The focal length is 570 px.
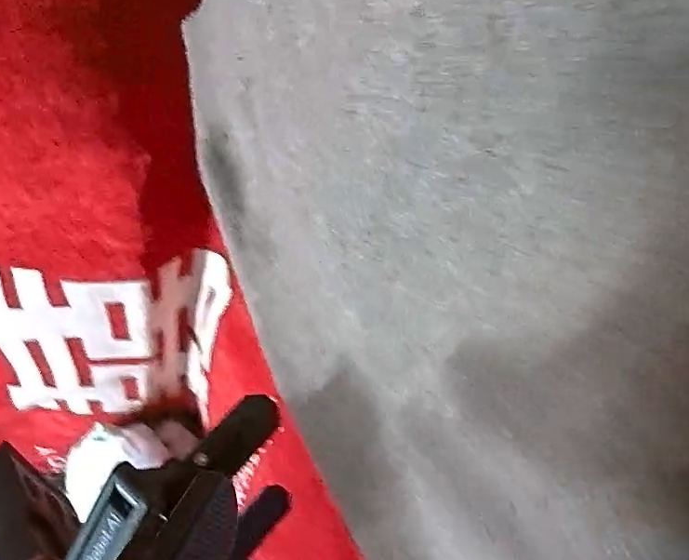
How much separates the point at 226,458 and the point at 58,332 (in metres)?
0.467

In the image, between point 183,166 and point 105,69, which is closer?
point 105,69

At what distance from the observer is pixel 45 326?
564 millimetres

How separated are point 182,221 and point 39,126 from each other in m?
0.173

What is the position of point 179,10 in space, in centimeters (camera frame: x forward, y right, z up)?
(30.0, -9.9, 15.8)

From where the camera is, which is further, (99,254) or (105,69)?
(99,254)

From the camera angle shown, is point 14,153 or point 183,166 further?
point 183,166

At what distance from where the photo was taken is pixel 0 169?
1.160ft

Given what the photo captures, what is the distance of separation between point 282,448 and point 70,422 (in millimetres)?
478

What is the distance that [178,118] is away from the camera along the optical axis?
37.4cm

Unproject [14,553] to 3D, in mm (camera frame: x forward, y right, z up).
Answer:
(181, -135, -102)

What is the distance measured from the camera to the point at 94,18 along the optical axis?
272 mm

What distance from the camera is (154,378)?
28.65 inches

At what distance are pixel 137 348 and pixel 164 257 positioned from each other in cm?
17.7

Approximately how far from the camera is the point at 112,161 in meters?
0.376

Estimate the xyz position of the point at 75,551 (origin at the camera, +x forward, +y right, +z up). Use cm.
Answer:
(16.8, -9.7, -9.1)

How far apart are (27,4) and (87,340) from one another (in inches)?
16.94

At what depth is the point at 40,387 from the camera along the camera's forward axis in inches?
26.40

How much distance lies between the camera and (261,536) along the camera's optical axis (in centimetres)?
28.7

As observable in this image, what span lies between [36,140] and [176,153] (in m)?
0.106

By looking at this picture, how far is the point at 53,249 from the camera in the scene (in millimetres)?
460
